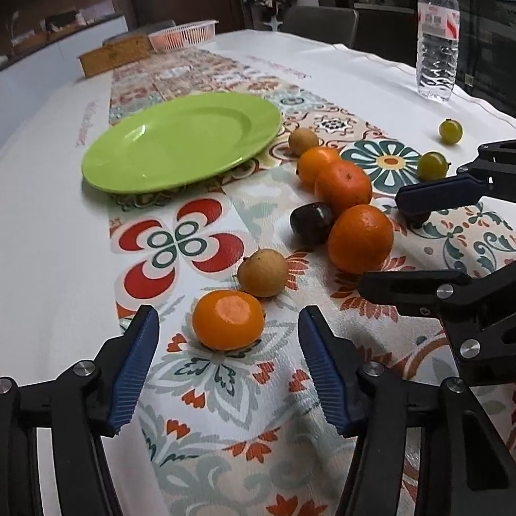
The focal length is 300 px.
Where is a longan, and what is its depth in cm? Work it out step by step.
Location: (263, 272)
Edge pixels: (242, 263), (287, 283)
Span in the image = √((287 - 242)² + (283 - 263)²) = 49 px
Actual span ≈ 2.6 cm
Depth = focal length · actual span / span in the image = 300 · 2.6 / 49 = 15.9 cm
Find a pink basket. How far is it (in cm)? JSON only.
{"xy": [182, 36], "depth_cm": 85.5}
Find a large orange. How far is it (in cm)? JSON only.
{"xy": [360, 237], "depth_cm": 14.5}
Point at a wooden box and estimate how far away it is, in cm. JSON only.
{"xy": [112, 57], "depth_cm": 86.4}
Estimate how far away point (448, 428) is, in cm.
4.4
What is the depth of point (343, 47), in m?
0.609
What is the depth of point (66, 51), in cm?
144.8
